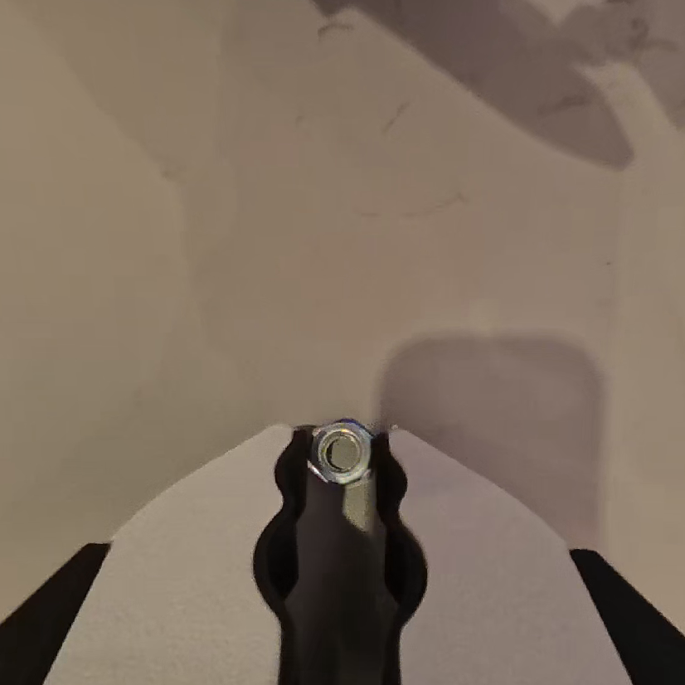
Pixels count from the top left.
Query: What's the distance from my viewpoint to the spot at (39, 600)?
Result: 3.1 in
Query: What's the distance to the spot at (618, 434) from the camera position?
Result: 5.7 in
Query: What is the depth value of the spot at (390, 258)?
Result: 6.3 in
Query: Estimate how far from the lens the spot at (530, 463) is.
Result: 5.7 in
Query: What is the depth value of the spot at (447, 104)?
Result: 6.7 in
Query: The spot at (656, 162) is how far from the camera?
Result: 6.5 in
